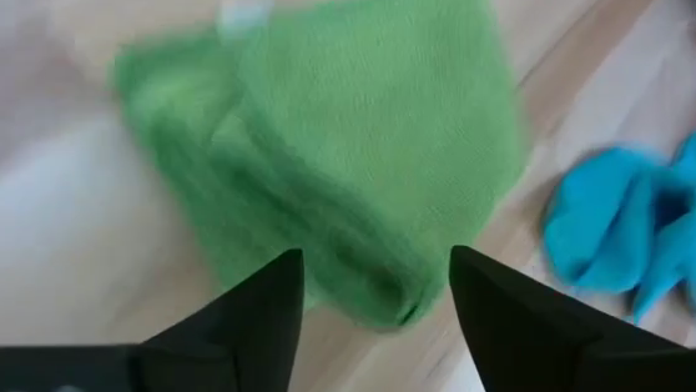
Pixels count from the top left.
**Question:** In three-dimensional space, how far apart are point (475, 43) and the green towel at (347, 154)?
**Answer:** Just about 0.104 m.

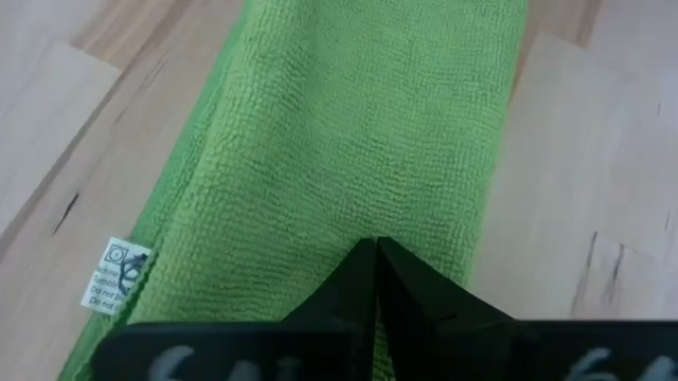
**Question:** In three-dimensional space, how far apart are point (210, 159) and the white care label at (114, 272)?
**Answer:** Just about 0.044 m.

